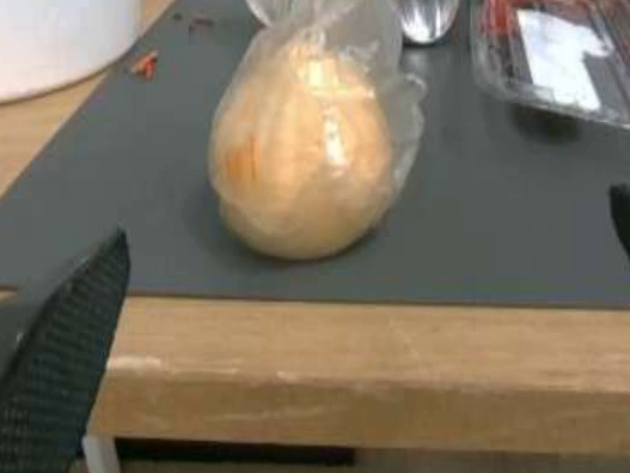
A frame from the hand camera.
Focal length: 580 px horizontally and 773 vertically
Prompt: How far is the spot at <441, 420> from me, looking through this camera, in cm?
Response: approximately 19.1 cm

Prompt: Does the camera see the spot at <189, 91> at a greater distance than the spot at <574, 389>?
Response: yes

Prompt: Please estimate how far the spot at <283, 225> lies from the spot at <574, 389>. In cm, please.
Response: approximately 10.5 cm

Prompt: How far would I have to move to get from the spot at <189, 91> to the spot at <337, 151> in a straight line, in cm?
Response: approximately 18.2 cm

